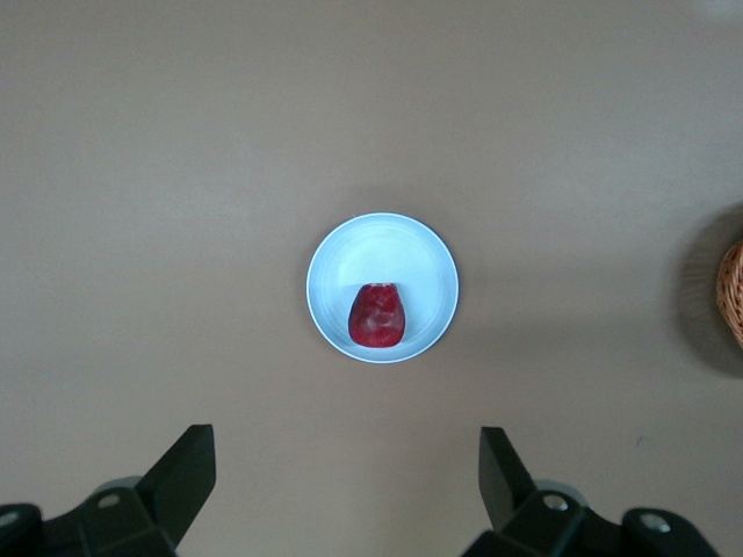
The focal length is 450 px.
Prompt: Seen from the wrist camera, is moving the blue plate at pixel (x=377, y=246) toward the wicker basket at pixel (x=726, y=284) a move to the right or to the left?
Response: right

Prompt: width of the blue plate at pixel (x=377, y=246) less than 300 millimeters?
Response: yes

